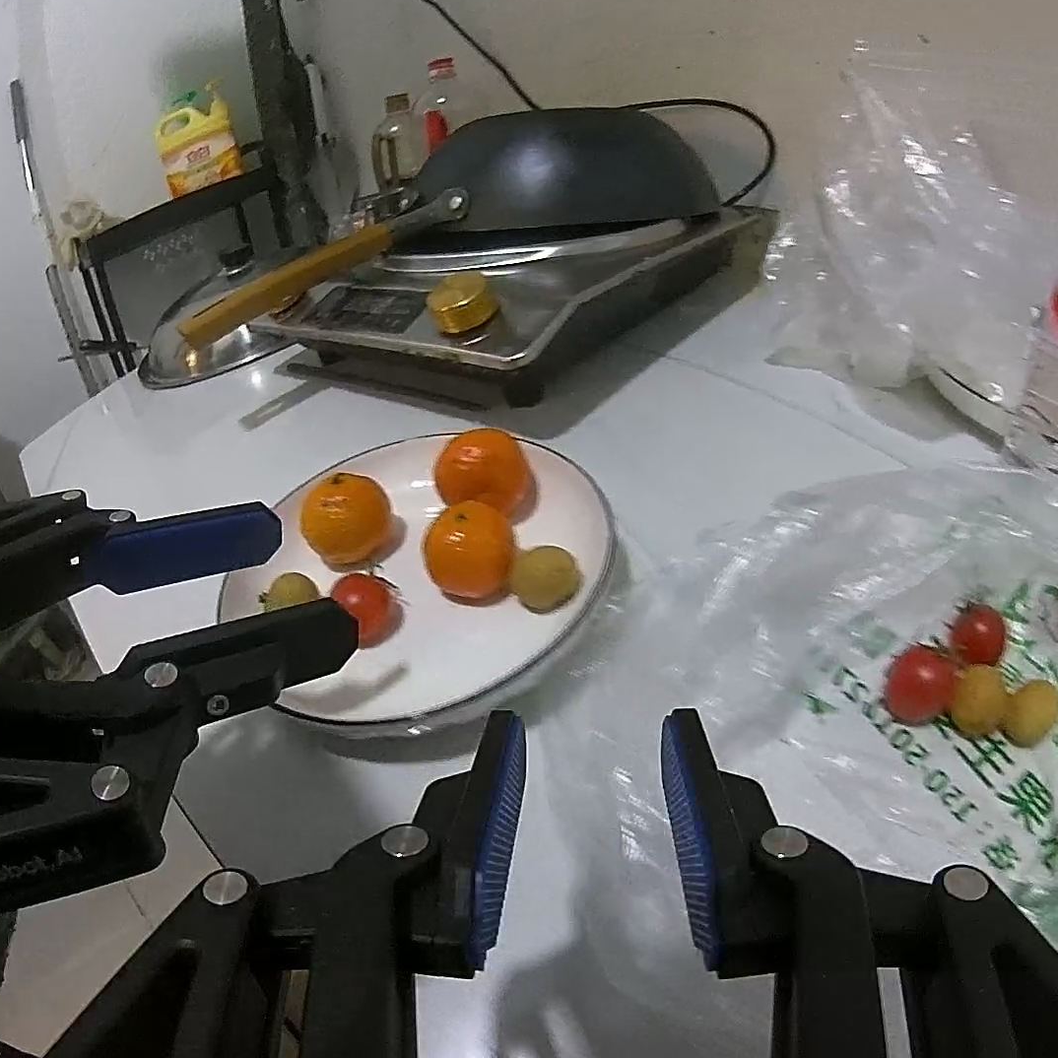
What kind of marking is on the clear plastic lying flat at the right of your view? Green printed characters and numbers
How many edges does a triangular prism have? A triangular prism has nine edges.
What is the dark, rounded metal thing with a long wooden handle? An upside-down wok
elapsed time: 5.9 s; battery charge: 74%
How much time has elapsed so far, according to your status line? The elapsed time is 5.9 s.
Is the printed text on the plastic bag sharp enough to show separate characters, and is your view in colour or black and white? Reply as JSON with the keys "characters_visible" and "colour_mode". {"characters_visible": true, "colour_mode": "colour"}
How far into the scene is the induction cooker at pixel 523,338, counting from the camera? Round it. That's 0.31 metres.
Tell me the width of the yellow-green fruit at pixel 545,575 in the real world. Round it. That'd be about 0.03 metres.
